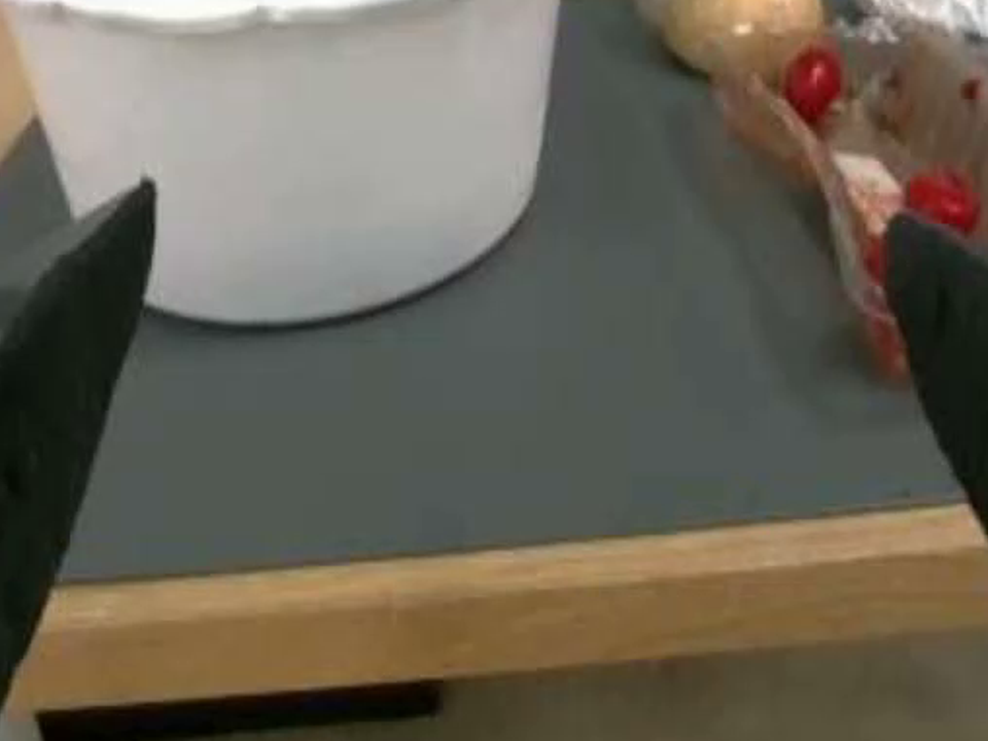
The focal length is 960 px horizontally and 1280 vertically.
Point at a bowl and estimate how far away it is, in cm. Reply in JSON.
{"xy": [288, 86], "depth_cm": 28.8}
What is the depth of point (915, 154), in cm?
38.8
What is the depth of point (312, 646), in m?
0.247
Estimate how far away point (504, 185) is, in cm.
35.3
